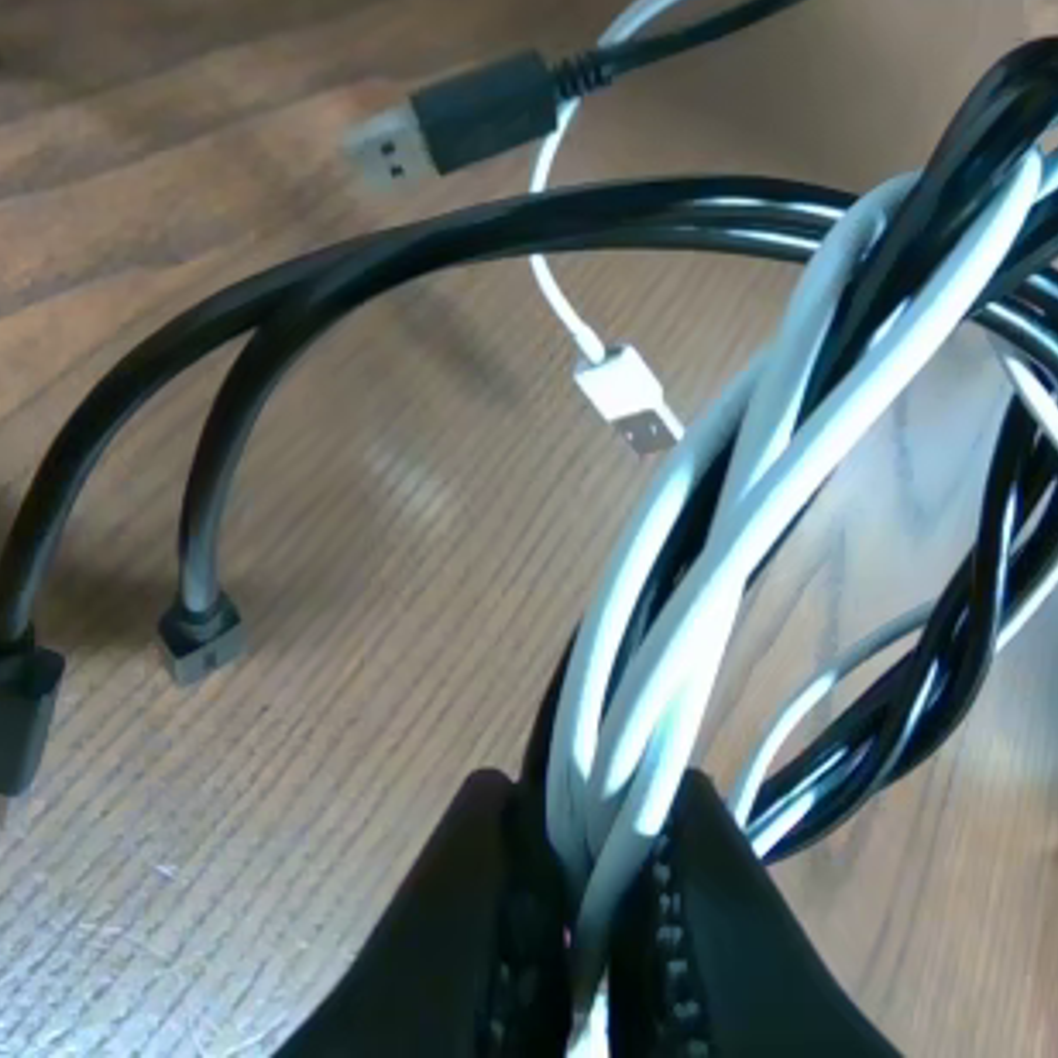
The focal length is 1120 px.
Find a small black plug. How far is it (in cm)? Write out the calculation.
Pixel: (197, 640)
Edges: (162, 652), (240, 626)
Apparent size = √((240 - 162)² + (652 - 626)²) = 82 px
Actual size ≈ 1.3 cm
Depth = focal length × actual size / apparent size = 1120 × 1.3 / 82 = 17.8 cm
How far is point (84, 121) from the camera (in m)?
0.202
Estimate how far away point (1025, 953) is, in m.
0.381
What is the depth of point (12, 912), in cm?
16.2
